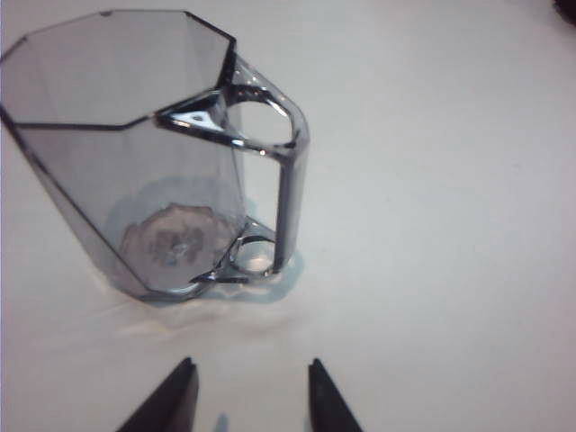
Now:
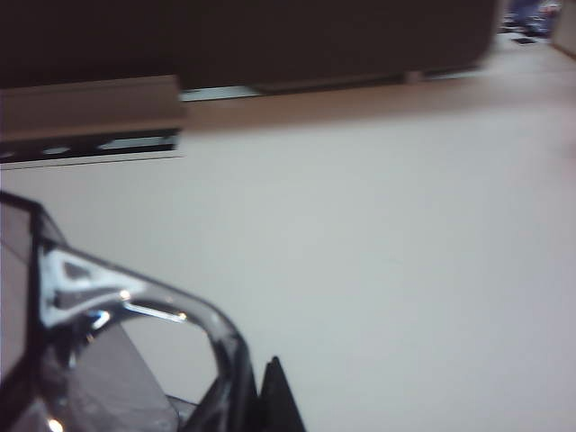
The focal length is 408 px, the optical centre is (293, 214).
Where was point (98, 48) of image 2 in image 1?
out of view
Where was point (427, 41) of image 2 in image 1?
out of view
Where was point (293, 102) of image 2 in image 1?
out of view
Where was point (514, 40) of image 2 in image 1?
out of view
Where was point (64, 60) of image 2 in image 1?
out of view
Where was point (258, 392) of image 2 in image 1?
on the gripper
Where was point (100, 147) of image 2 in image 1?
out of view
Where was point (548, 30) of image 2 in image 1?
out of view
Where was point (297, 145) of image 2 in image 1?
out of view
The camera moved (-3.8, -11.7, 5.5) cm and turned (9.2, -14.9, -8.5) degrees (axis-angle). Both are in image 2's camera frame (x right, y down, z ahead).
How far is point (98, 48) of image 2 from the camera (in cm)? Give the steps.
Same point in image 1: out of view, so can't triangulate
Depth ~ 50.9 cm
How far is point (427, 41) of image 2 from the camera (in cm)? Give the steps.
Same point in image 1: out of view, so can't triangulate
Depth ~ 51.7 cm
